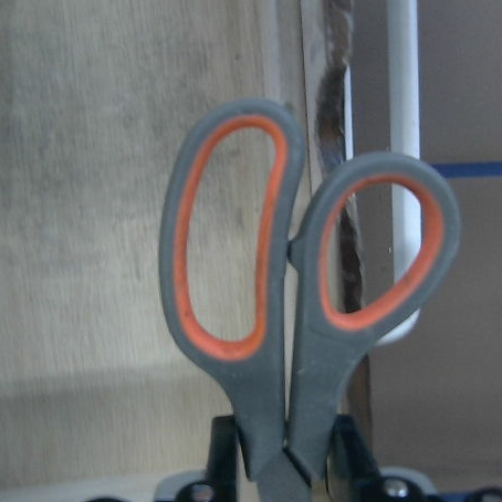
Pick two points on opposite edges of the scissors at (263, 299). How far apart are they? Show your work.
True span: about 6.4 cm
Opposite edges: (159, 243), (365, 354)
Apparent span = sqrt((365 - 159)^2 + (354 - 243)^2) = 234 px
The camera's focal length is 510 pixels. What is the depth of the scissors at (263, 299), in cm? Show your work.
Depth = focal length * true span / apparent span = 510 * 6.4 / 234 = 13.9 cm
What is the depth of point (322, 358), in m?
0.140
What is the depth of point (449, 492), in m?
0.387
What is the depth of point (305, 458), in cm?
14.7
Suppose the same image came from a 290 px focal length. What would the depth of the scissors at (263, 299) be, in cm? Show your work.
Depth = focal length * true span / apparent span = 290 * 6.4 / 234 = 7.9 cm
